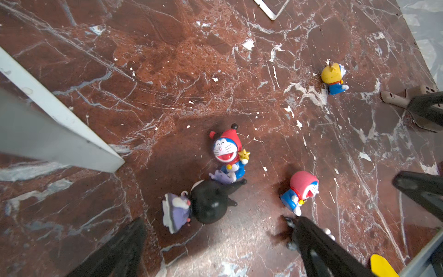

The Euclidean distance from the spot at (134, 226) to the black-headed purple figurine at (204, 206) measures 1.8 inches.
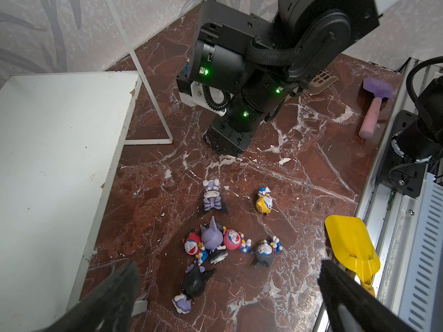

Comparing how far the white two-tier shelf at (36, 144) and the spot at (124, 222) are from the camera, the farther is the spot at (124, 222).
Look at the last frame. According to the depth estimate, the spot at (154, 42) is 23.9 inches from the camera.
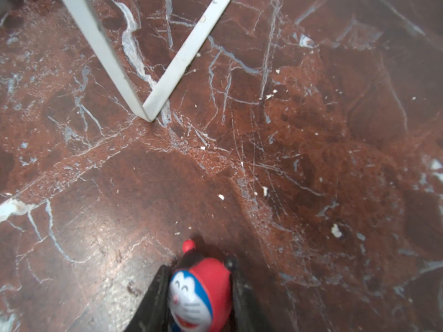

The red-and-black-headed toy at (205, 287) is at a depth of 2.8 inches.
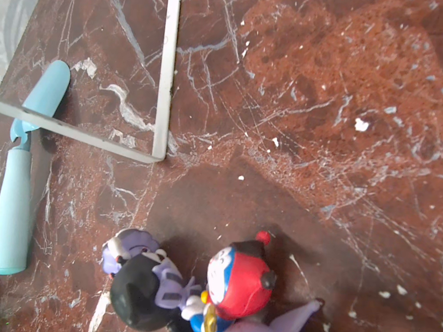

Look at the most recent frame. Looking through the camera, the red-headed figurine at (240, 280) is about 4.5 inches away.
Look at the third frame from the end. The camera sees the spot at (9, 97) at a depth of 10.7 inches.
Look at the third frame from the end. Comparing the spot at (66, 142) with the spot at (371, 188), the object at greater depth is the spot at (371, 188).
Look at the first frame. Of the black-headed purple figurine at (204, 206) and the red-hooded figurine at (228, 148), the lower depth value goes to the black-headed purple figurine.
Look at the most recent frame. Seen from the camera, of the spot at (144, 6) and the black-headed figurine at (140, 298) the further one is the spot at (144, 6).
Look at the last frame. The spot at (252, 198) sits 6.0 inches from the camera.
